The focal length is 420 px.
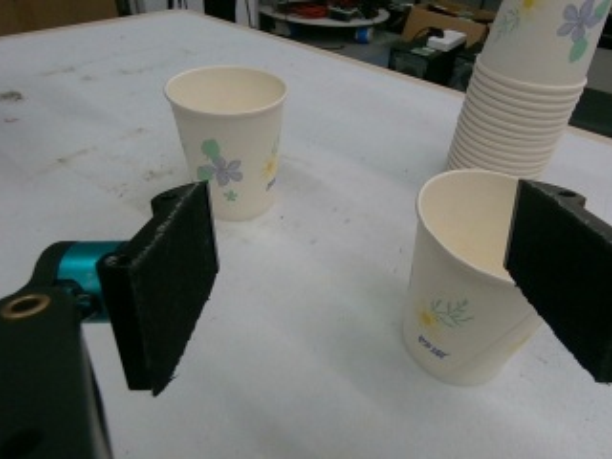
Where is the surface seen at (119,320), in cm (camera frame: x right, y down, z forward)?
(-3.2, 1.5, 7.2)

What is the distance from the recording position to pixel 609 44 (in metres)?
1.597

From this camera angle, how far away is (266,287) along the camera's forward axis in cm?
23.4

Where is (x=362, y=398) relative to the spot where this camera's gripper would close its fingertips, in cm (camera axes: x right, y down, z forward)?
(1.1, 6.8, 7.5)

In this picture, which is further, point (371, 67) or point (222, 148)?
point (371, 67)

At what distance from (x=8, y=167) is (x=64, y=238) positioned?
0.339 feet

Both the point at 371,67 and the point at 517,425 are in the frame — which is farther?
the point at 371,67

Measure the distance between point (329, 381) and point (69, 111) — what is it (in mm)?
347

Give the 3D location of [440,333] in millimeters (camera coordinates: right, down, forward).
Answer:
(57, 44, 172)

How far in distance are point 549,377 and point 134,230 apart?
0.249m

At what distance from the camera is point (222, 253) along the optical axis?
0.254 m

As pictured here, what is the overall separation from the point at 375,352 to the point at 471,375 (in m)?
0.046

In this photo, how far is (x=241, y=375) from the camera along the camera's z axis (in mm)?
193

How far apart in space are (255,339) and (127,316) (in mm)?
143

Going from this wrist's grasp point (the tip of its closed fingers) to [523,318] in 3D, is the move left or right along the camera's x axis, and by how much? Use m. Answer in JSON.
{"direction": "right", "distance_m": 0.065}

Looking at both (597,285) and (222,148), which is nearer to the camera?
(597,285)

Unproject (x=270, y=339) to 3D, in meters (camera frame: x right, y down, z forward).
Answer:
(-0.017, 0.055, 0.209)

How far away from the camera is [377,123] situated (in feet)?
1.324

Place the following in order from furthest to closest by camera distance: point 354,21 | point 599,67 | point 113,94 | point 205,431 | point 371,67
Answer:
point 354,21
point 599,67
point 371,67
point 113,94
point 205,431

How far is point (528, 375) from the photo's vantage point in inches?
7.76

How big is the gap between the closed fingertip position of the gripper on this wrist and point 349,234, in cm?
16.2

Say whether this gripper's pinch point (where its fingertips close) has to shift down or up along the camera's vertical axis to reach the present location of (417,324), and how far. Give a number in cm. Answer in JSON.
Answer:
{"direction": "down", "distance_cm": 3.5}

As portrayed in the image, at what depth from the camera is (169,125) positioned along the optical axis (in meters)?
0.378

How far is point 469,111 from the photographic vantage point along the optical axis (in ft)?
0.939

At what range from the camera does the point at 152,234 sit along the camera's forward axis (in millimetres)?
81

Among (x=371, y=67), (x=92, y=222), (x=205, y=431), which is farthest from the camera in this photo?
(x=371, y=67)

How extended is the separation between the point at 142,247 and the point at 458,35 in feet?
6.229
